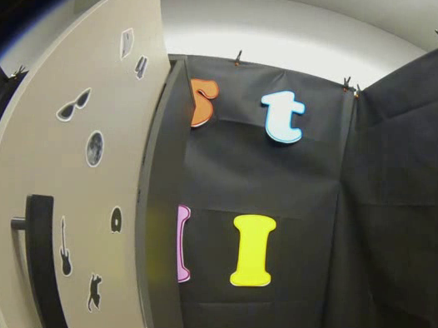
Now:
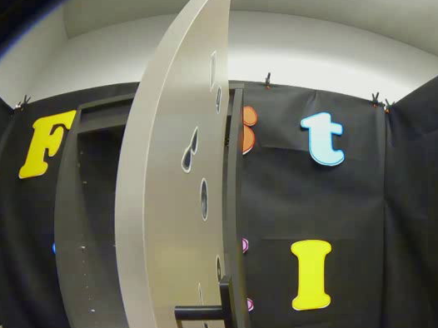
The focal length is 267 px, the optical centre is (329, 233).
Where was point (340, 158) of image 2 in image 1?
[296, 136]
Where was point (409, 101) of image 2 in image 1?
[377, 86]
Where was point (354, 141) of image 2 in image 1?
[315, 121]
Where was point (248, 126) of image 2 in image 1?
[207, 98]
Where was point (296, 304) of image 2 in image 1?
[234, 279]
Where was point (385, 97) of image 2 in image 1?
[358, 83]
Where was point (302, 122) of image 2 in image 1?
[263, 99]
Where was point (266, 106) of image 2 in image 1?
[229, 82]
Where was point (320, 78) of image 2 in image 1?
[293, 59]
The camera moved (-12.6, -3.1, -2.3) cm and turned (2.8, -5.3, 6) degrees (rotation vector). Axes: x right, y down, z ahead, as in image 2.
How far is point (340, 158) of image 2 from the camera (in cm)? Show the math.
Match in image 1: (296, 136)
Lens distortion: too large to triangulate
Depth ≈ 112.7 cm
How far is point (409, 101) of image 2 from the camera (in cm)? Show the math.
Match in image 1: (377, 86)
Lens distortion: too large to triangulate
Depth ≈ 102.6 cm
